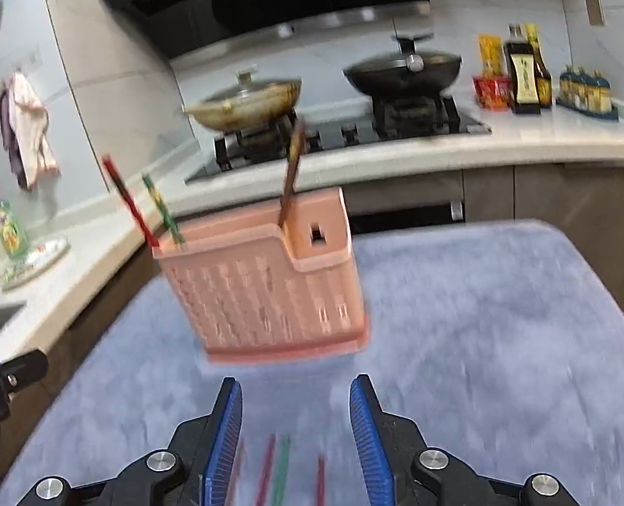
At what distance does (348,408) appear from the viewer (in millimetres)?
309

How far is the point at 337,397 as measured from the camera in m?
0.322

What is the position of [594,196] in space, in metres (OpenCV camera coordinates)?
(0.666, -0.153, 0.709)

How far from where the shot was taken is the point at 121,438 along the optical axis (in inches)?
12.80

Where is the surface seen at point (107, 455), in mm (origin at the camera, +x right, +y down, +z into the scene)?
(-210, 203, 307)

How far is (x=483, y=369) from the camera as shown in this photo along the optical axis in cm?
30.6

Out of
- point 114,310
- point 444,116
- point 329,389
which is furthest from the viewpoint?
point 444,116

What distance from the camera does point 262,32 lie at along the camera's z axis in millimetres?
1094

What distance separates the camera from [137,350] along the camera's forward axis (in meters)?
0.462

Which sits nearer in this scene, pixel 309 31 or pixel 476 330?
pixel 476 330

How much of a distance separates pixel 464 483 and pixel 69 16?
3.701ft

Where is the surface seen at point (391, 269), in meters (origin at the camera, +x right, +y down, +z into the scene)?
(0.102, 0.021, 0.486)

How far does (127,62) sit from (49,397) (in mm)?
964

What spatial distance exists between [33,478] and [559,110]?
4.850 feet

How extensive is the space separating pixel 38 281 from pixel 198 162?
674 millimetres

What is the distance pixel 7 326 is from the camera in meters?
0.476

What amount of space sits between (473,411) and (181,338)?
1.180ft

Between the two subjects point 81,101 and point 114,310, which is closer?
point 114,310

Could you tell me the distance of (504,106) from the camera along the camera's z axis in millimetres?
1005

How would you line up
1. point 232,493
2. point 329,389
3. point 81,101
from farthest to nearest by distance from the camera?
1. point 81,101
2. point 329,389
3. point 232,493

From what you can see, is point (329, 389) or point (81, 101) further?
point (81, 101)

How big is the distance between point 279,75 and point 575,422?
4.219 ft

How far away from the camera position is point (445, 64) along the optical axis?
804 millimetres
